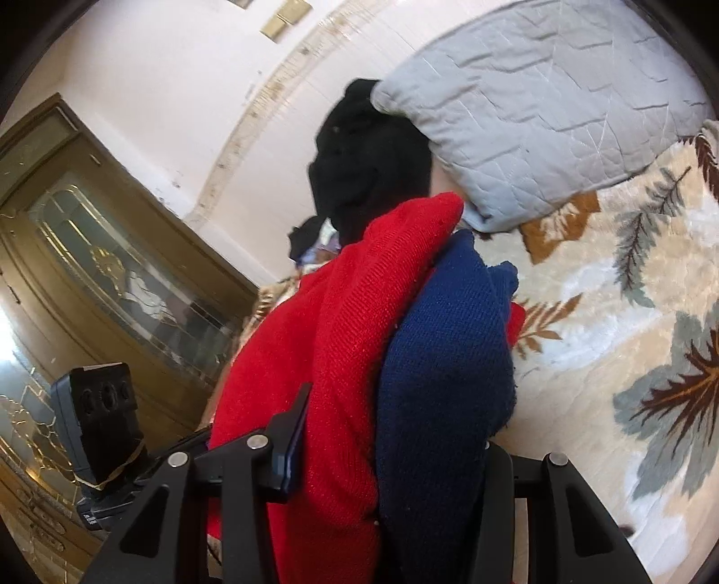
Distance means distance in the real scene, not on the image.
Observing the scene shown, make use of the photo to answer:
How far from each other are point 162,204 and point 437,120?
4.369 ft

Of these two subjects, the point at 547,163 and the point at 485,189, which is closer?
the point at 547,163

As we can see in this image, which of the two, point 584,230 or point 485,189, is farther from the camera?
point 485,189

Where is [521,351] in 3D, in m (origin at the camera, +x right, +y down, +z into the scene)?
(0.146, 0.033, 0.226)

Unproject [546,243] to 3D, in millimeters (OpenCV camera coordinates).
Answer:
(211, -85, 263)

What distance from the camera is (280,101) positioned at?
0.654m

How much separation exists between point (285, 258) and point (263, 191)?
36.2 centimetres

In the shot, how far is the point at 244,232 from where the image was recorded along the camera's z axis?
3.880 feet

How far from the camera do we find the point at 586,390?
0.517 feet

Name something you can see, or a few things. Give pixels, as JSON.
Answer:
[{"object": "glazed wooden door", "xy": [90, 269]}]

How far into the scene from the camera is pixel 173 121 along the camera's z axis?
737 millimetres

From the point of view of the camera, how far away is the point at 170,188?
1.031 meters

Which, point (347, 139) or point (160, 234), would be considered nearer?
point (347, 139)

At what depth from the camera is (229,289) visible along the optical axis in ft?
4.077

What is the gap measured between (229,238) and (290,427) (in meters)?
1.406

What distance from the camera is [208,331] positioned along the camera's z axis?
3.675ft

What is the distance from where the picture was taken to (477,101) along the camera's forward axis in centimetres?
27.1

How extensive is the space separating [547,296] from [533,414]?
0.122 m
